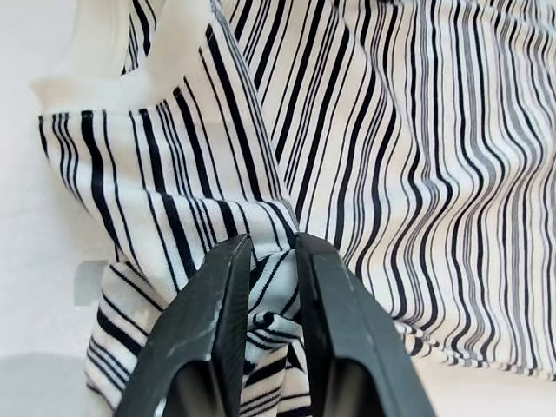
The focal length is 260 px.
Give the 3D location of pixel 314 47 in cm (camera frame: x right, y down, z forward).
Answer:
(2.0, -9.6, 14.3)

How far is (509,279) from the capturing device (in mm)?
160

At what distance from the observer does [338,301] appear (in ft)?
0.20

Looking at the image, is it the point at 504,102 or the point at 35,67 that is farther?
the point at 504,102

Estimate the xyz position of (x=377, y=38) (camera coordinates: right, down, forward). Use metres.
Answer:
(0.061, -0.113, 0.161)

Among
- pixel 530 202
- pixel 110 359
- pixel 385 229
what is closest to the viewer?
pixel 110 359

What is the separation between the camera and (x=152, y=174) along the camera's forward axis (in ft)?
0.35

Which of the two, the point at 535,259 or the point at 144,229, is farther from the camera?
the point at 535,259

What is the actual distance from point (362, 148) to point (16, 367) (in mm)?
175

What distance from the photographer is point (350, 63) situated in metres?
0.15

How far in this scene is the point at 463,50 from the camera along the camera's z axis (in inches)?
6.91

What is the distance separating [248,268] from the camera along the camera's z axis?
0.298 feet

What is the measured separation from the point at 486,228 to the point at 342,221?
0.10 meters

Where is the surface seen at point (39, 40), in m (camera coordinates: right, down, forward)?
(-0.110, -0.085, 0.119)

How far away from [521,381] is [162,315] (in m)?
0.19

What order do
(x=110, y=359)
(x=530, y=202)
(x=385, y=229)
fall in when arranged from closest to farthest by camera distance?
(x=110, y=359) → (x=385, y=229) → (x=530, y=202)

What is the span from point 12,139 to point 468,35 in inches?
10.63

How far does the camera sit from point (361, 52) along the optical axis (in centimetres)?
15.1

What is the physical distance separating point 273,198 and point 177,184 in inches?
1.66

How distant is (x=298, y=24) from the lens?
0.14m

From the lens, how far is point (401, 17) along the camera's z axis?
16.7 centimetres

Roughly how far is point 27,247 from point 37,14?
0.11 meters

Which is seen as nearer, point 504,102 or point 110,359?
point 110,359
